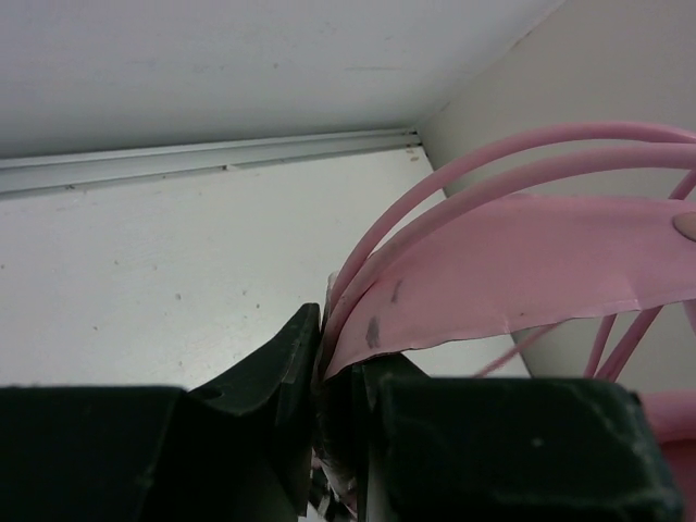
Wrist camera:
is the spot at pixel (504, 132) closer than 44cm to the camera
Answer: No.
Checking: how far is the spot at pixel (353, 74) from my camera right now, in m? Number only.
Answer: 0.683
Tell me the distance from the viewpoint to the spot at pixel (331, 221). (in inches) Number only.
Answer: 28.6
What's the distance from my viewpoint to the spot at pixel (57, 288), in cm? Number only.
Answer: 46.0
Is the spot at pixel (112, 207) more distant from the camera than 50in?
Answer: No.
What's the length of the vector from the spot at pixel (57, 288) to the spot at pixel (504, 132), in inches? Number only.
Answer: 32.8
